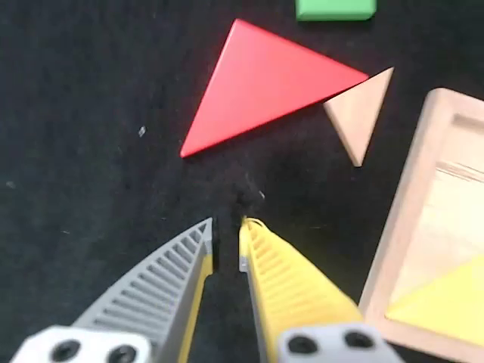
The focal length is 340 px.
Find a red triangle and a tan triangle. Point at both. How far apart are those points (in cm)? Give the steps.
Red triangle: at (265, 87), depth ≈ 15.5 cm
Tan triangle: at (360, 113), depth ≈ 15.8 cm
Gap in the image plane ≈ 4.5 cm
Depth gap = 15.8 - 15.5 = 0.3 cm
Distance = sqrt(gap in the image plane^2 + depth gap^2) = sqrt(4.5^2 + 0.3^2) = 4.5 cm
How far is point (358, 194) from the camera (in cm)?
16.6
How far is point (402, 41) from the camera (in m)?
0.165
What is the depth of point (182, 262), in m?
0.105
